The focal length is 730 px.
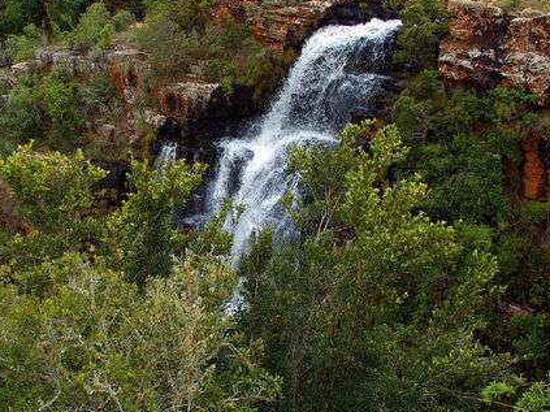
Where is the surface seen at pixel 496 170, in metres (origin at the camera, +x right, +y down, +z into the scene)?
(5.15, -0.82, 17.42)

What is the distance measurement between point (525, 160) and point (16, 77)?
637 inches

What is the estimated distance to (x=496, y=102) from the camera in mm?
17977

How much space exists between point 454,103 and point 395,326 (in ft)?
26.4

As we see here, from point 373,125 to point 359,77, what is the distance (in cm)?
171

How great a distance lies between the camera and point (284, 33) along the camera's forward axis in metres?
21.7

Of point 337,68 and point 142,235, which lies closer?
point 142,235

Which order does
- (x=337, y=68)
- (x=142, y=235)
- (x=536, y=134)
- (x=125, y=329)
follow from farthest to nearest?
(x=337, y=68) > (x=536, y=134) > (x=142, y=235) > (x=125, y=329)

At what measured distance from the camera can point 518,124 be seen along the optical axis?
1761 cm

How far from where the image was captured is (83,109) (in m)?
22.1

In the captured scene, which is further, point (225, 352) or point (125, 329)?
point (225, 352)

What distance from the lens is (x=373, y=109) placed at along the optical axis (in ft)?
64.2

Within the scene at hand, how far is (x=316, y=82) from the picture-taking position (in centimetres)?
2072

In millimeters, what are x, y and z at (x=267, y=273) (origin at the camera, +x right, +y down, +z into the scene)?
(-107, 895, 9669)

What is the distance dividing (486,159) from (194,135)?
8223 mm

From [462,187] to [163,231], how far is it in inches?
343

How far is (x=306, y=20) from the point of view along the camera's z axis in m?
21.8

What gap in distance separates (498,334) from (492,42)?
7259 mm

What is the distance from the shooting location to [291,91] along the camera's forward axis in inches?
824

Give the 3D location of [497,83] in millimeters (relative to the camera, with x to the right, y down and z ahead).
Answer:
(5421, -2988, 18254)

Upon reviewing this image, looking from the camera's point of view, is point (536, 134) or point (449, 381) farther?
point (536, 134)

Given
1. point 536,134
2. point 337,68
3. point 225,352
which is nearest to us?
point 225,352

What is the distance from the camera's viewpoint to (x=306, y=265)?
9537 millimetres
